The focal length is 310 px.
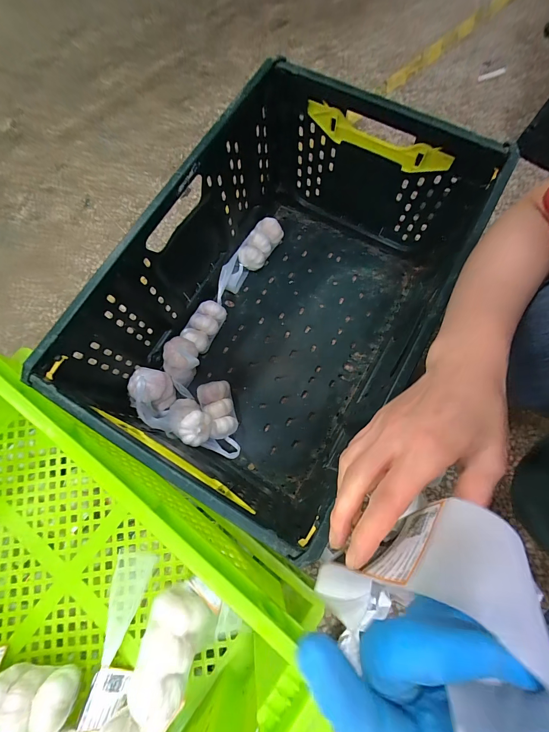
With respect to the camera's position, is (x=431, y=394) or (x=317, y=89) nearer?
(x=431, y=394)

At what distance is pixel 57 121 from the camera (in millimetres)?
825

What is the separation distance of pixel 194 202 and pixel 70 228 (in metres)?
0.305

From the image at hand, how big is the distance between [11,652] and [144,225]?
594mm

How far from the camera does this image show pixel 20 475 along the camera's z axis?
1.547ft

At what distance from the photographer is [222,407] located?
0.584 meters

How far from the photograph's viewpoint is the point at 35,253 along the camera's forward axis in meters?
0.732

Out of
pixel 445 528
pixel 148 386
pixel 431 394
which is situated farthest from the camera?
pixel 148 386

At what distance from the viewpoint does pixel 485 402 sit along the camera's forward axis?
211 millimetres

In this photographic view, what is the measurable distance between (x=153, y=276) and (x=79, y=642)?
1.690 feet

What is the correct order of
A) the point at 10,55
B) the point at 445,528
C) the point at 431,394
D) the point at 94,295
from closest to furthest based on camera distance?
1. the point at 445,528
2. the point at 431,394
3. the point at 94,295
4. the point at 10,55

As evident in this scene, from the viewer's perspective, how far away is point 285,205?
676 mm

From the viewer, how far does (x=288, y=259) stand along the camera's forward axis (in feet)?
2.260

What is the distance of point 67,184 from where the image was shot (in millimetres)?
768

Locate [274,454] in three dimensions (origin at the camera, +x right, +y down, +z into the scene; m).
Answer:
(0.000, 0.172, 0.601)

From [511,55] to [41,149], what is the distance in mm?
1173

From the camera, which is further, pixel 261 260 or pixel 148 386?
pixel 261 260

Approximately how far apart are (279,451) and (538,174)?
0.825 m

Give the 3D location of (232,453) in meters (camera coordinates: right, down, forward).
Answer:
(-0.077, 0.161, 0.563)

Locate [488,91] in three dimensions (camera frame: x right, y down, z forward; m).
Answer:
(0.495, -0.633, 0.712)

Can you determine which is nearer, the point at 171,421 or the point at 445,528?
the point at 445,528

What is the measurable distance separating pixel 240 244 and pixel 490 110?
66.2 centimetres

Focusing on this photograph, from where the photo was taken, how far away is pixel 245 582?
302mm
